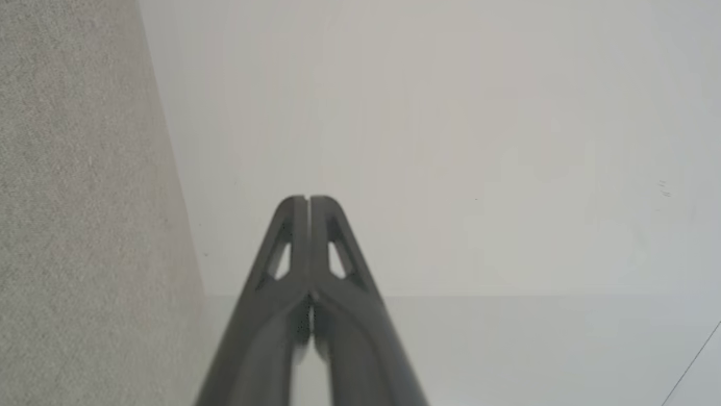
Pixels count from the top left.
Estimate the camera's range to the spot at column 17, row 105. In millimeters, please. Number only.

188

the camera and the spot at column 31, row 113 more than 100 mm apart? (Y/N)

Y.

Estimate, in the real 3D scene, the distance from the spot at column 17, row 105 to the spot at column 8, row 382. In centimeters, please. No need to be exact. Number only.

11

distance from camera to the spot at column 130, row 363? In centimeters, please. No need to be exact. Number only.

31

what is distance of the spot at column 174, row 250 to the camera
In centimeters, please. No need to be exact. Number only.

39

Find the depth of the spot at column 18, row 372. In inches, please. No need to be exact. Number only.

8

